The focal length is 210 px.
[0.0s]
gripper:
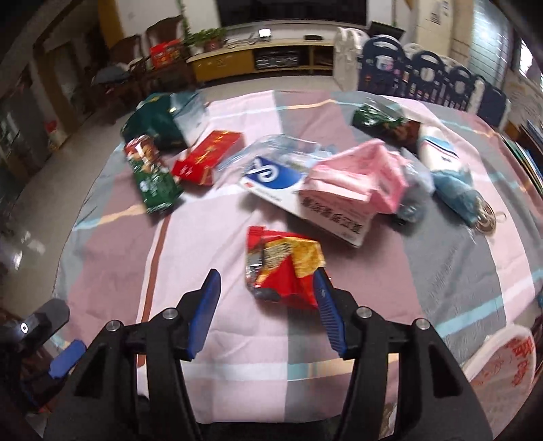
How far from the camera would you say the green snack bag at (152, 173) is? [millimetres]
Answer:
about 245 mm
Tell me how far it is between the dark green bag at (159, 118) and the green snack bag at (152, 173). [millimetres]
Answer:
about 113 mm
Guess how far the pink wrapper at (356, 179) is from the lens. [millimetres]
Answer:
about 145 mm
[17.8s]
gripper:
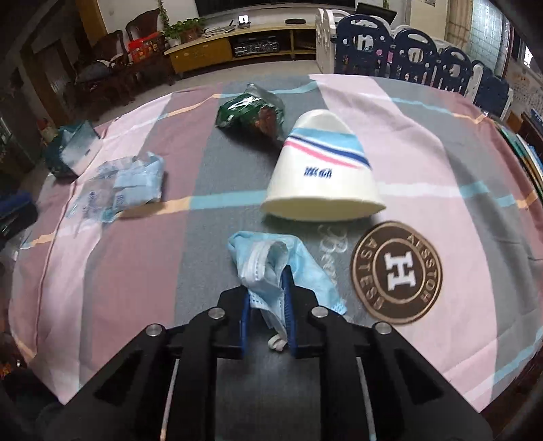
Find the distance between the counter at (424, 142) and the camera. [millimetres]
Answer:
about 186 mm
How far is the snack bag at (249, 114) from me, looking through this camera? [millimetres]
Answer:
about 194 mm
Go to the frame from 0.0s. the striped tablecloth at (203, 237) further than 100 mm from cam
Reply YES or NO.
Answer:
YES
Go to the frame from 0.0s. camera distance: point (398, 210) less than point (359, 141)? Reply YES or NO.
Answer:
YES
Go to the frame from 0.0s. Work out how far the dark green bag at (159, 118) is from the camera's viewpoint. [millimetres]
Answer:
about 281 mm
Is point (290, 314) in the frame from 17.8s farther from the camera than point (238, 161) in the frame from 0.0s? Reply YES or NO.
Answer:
NO
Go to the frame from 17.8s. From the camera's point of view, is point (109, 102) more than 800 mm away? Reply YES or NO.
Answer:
YES
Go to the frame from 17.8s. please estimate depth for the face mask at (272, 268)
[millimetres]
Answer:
about 107 mm
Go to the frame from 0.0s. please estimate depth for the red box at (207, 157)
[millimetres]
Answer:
about 256 mm
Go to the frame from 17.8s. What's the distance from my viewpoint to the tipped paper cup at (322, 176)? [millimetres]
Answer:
about 138 mm
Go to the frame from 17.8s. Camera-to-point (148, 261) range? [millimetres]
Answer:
about 158 mm
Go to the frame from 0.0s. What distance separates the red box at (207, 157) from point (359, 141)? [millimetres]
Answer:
about 224 mm
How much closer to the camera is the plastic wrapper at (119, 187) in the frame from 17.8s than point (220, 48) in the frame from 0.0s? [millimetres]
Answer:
1415 mm
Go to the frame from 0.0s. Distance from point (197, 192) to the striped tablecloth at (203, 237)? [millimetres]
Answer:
about 71 mm
